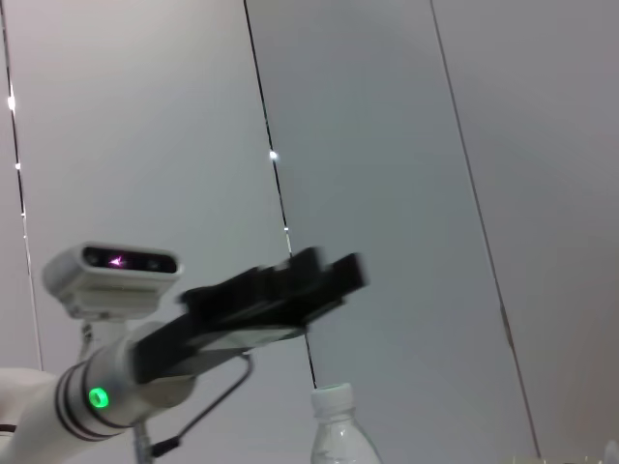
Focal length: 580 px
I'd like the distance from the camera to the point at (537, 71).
24.8 in
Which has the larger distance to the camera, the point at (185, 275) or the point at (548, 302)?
the point at (185, 275)
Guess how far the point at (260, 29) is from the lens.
41.6 in
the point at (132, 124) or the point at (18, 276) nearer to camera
the point at (18, 276)
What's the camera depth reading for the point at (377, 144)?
32.7 in
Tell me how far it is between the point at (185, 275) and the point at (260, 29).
18.3 in
